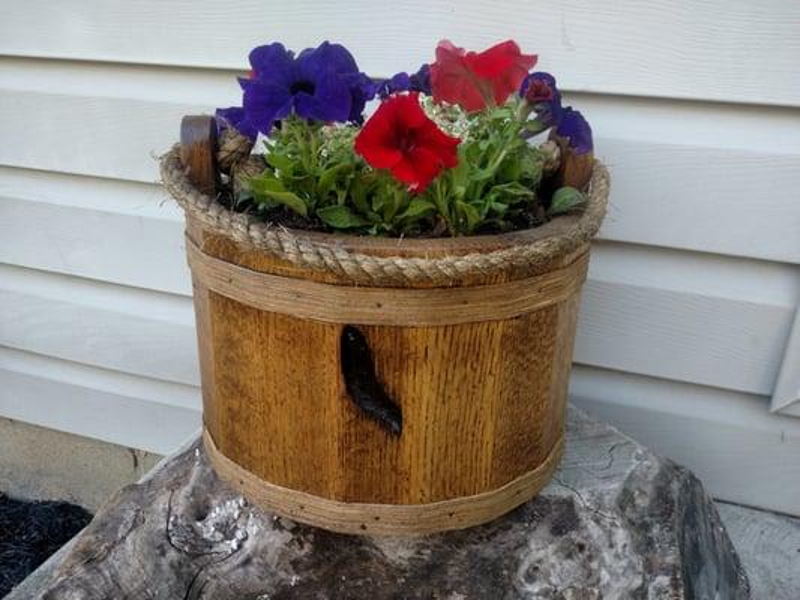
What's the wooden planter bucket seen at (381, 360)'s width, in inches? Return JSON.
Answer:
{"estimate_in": 10.7}
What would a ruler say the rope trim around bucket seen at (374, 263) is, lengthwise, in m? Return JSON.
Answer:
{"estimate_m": 0.279}
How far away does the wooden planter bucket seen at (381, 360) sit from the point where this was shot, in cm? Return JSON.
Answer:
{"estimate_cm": 84.5}
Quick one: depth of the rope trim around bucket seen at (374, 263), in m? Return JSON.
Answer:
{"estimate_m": 0.796}
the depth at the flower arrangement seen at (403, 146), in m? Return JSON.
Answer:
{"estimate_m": 0.812}
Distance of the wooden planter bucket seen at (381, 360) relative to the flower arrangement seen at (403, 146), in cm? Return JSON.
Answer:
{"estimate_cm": 15.1}
